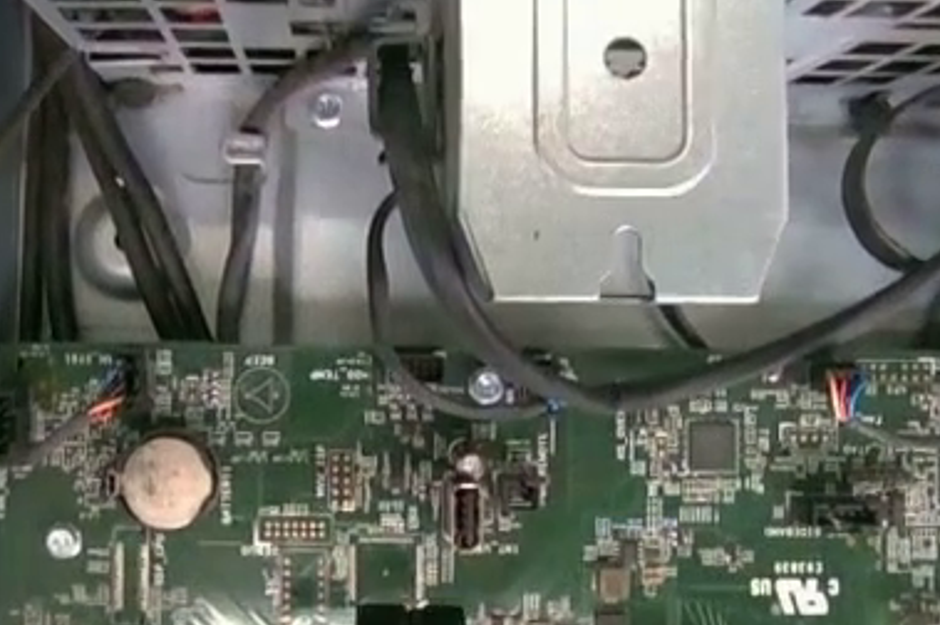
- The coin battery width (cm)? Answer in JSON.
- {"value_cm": 2.0}
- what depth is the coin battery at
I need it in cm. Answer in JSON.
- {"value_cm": 21.4}
